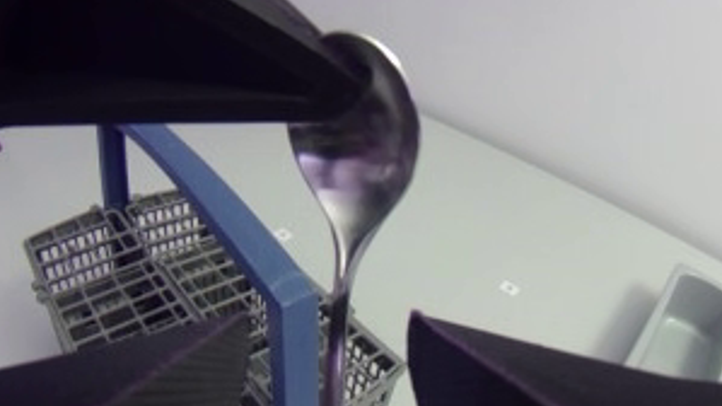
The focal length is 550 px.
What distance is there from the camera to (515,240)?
596 millimetres

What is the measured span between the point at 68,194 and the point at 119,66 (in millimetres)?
548

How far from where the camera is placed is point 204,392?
9.8cm

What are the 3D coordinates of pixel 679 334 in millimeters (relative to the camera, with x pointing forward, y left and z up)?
(481, -325, -136)

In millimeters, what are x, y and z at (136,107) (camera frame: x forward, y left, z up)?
(98, 43, 18)

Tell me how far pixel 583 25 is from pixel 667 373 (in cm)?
43.4

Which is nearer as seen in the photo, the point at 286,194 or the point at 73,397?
the point at 73,397

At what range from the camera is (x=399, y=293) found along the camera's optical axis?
0.504 metres

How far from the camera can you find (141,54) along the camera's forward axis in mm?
99

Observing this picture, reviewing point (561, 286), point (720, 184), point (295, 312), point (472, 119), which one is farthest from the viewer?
point (472, 119)

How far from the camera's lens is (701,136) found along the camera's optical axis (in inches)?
23.14

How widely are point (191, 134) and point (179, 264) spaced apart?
1.432 ft

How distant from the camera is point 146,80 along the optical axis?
3.96 inches

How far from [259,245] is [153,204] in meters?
0.200

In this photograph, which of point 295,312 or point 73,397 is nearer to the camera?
point 73,397

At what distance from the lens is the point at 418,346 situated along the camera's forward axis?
0.124 meters

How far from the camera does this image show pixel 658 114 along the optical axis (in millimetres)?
617

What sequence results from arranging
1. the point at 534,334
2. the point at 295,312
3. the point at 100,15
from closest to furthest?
the point at 100,15, the point at 295,312, the point at 534,334

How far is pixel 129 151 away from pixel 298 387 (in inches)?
21.39

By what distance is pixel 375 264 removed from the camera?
535mm

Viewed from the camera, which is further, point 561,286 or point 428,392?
point 561,286

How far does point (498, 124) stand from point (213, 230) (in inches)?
25.12

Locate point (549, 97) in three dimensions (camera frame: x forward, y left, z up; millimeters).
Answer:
(711, -258, 141)
